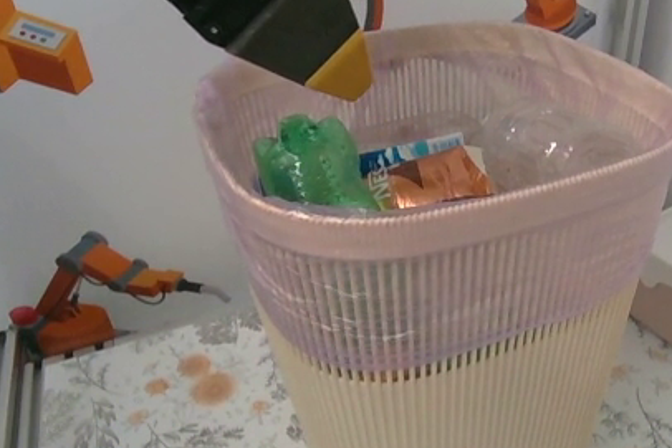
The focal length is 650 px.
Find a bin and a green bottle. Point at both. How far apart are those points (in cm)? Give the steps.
Bin: at (446, 338), depth ≈ 31.5 cm
Green bottle: at (308, 166), depth ≈ 36.0 cm
Offset across the image ≈ 11.6 cm
Depth offset = 36.0 − 31.5 = 4.5 cm
Total distance = √(offset across the image² + depth offset²) = √(11.6² + 4.5²) = 12.4 cm
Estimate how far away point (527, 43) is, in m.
0.461
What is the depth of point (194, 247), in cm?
72.0
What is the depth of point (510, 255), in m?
0.294
